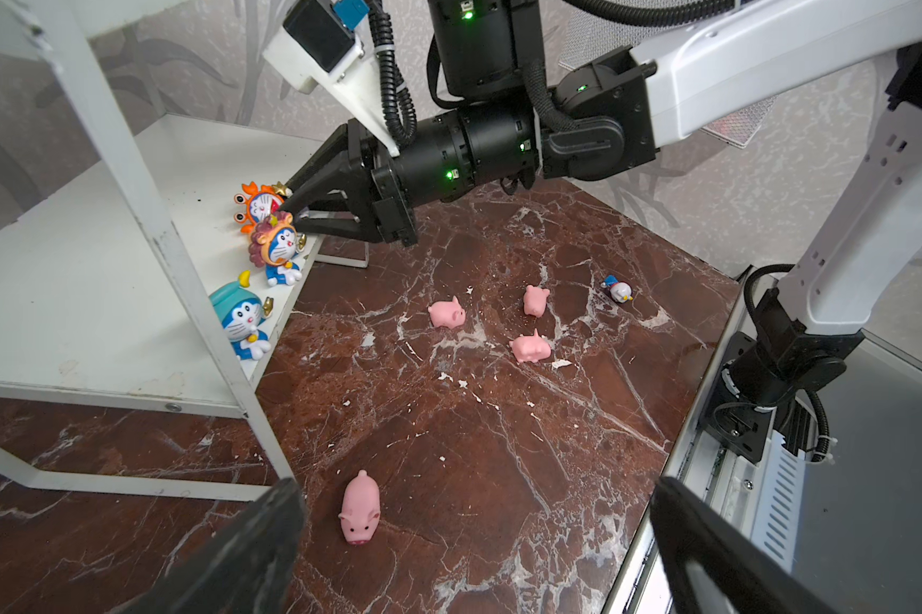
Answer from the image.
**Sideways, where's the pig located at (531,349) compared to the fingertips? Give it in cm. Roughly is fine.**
7 cm right

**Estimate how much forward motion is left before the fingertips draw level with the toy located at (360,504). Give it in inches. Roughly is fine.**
5 in

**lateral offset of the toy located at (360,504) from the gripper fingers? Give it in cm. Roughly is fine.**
10 cm left

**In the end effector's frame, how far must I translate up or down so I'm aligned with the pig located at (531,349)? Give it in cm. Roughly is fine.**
17 cm down

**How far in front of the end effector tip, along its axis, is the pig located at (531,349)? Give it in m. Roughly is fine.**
0.31 m

